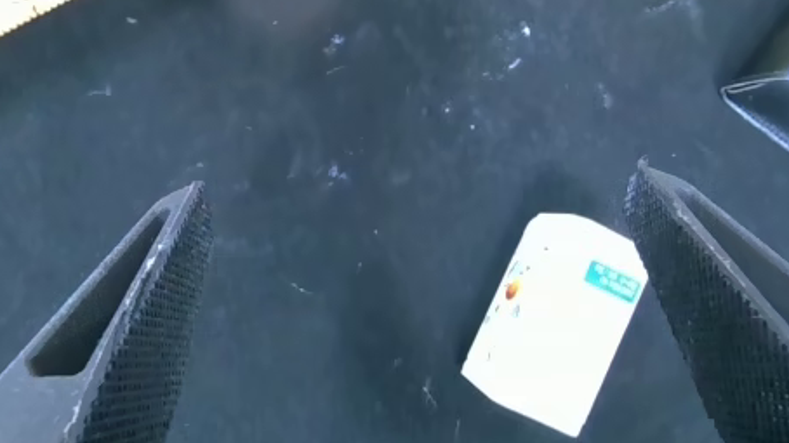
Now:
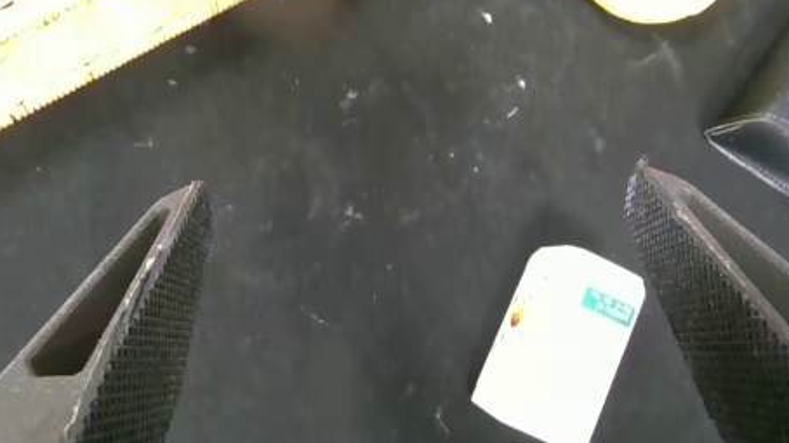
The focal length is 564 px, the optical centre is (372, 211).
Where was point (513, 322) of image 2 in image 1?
[509, 294]
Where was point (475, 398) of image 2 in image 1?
[465, 372]
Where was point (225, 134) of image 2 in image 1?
[193, 82]
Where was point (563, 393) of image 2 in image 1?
[561, 372]
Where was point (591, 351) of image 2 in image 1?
[592, 329]
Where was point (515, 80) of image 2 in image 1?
[519, 27]
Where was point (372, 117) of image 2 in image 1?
[360, 65]
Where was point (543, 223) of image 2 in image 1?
[543, 186]
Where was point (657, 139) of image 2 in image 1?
[669, 96]
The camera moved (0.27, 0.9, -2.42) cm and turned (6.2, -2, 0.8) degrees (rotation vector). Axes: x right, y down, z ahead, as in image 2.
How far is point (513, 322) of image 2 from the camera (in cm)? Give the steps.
In image 1: (509, 294)
Lens distortion: small
Without the rotation = (509, 294) rotated by (-6.2, 2, -0.8) degrees = (535, 357)
Parallax in y = 357 − 322 = 35 px
Pixels from centre = 357 − 211 = 146 px
Depth = (focal length × move down − pixels from centre × move ahead) / parallax = (564 × 0.9 − 146 × (-2.42)) / 35 = (507.6 − (-353.32)) / 35 = 860.92 / 35 = 24.6 cm
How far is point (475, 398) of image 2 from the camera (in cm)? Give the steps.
In image 1: (465, 372)
Lens distortion: small
Without the rotation = (465, 372) rotated by (-6.2, 2, -0.8) degrees = (492, 440)
Parallax in y = 440 − 398 = 42 px
Pixels from centre = 440 − 211 = 229 px
Depth = (focal length × move down − pixels from centre × move ahead) / parallax = (564 × 0.9 − 229 × (-2.42)) / 42 = (507.6 − (-554.18)) / 42 = 1061.78 / 42 = 25.3 cm
